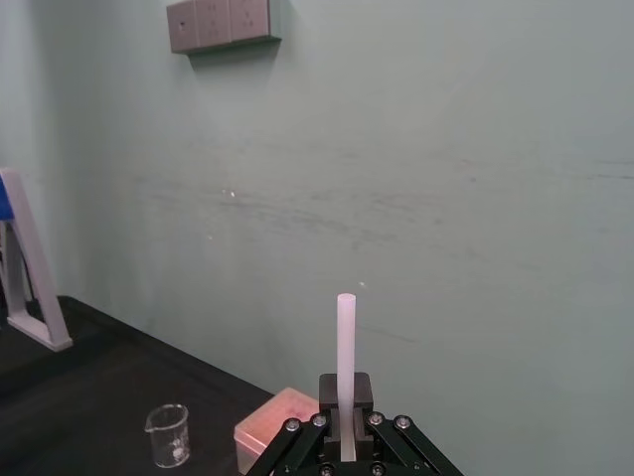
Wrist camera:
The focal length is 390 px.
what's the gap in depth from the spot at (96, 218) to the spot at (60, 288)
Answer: 293 millimetres.
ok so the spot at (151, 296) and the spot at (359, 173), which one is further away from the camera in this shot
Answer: The spot at (151, 296).
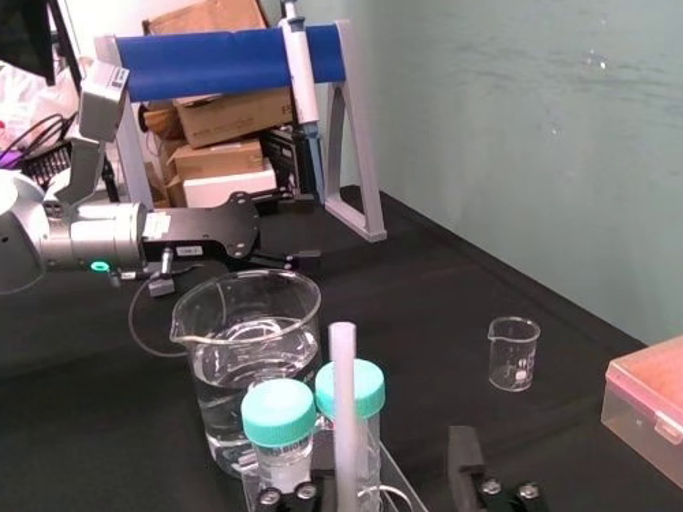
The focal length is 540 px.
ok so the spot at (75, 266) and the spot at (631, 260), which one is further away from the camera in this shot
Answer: The spot at (631, 260).
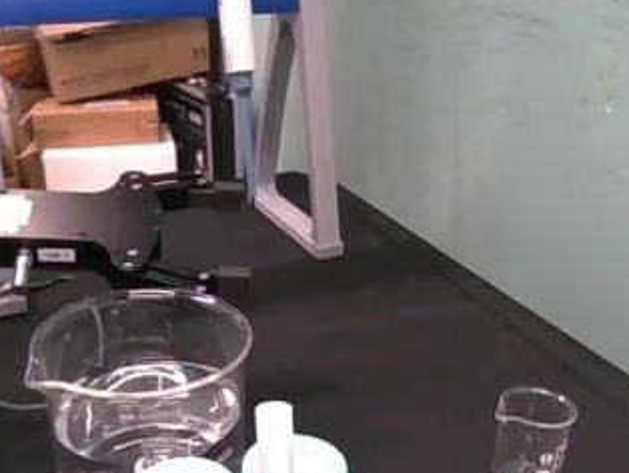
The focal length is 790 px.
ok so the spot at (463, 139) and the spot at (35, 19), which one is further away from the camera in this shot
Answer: The spot at (463, 139).
